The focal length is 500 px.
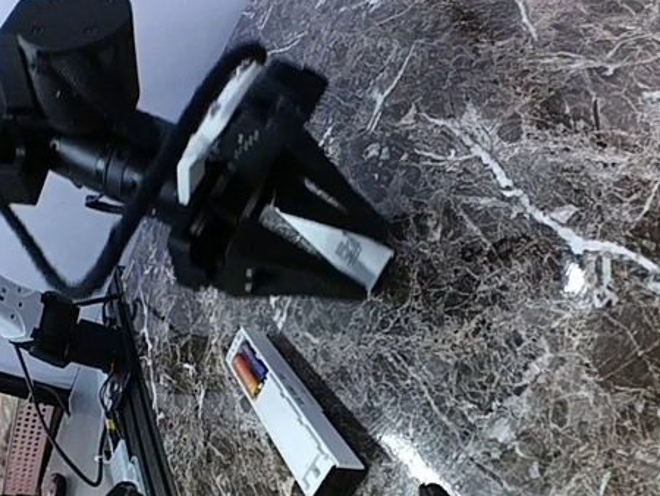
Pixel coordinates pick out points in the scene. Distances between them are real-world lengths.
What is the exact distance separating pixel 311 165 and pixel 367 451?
155 millimetres

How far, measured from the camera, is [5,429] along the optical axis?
0.851 metres

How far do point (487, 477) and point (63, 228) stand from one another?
30.08 inches

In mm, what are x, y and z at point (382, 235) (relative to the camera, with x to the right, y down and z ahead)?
(30, -7, 294)

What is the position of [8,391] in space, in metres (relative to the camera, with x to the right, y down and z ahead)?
(-0.590, 0.267, 0.769)

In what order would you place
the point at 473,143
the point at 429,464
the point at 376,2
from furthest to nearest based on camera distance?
the point at 376,2
the point at 473,143
the point at 429,464

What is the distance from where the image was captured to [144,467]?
0.471 metres

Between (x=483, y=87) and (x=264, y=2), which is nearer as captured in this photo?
(x=483, y=87)

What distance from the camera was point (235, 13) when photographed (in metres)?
0.759

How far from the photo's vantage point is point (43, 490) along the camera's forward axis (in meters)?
0.819

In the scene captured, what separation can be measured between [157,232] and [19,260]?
0.911 ft

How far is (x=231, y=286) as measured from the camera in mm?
266

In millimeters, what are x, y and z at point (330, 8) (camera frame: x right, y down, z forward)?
(5, -239, 465)

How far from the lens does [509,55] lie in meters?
0.257

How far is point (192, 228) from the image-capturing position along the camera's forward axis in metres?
0.236

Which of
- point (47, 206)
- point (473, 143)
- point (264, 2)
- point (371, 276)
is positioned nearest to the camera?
point (473, 143)

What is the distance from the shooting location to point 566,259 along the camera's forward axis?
0.198 m

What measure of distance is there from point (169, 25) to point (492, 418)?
0.742 m

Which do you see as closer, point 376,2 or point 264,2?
point 376,2

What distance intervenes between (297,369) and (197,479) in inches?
5.98

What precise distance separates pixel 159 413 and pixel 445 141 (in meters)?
0.390

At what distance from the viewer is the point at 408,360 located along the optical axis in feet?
0.823

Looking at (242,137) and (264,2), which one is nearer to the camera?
(242,137)
